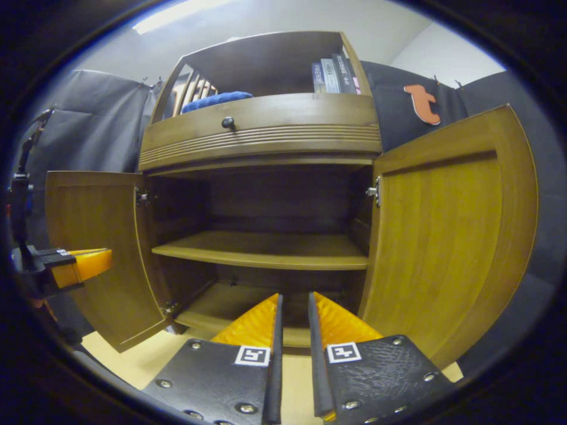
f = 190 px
> Figure out whether the point at [416, 201] or the point at [261, 215] is nearer the camera.
The point at [416, 201]
> Which is the closer of the two, the point at [333, 284] or the point at [361, 215]?
The point at [361, 215]
> Guess how far the point at [308, 75] is from the lens.
0.558 meters
> How far does the camera sit from the point at [209, 312]?
0.471 meters
> Camera distance of the point at [316, 208]?
0.645 meters
